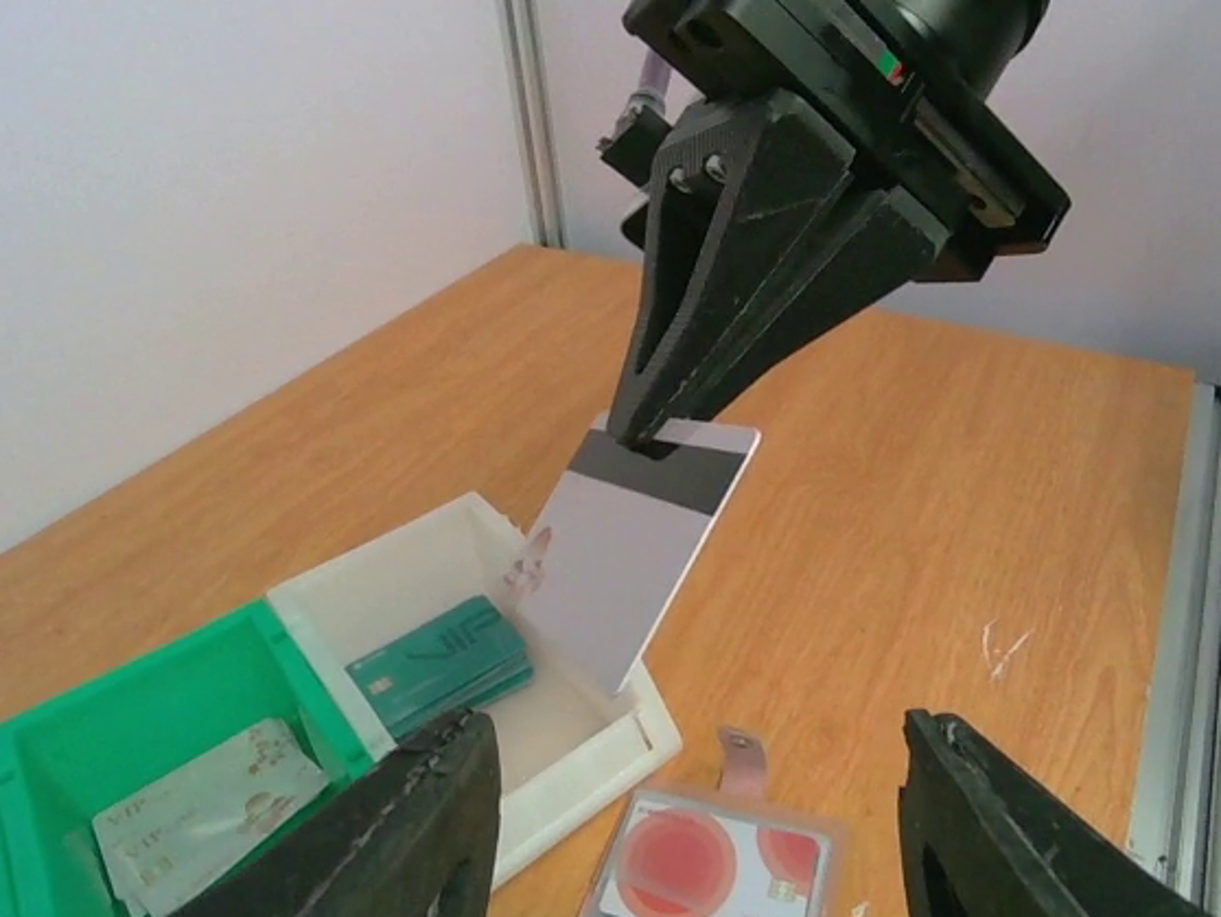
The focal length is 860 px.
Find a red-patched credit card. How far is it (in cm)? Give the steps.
Location: (696, 869)
Opposite edges: (614, 849), (819, 901)
Span in the image = √((819 - 614)² + (901 - 849)²) = 211 px
True span ≈ 9.3 cm
Distance from the camera = focal length × true span / span in the image = 860 × 9.3 / 211 = 37.9 cm
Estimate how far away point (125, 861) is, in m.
0.385
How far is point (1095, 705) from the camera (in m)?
0.443
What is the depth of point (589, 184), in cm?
96.3
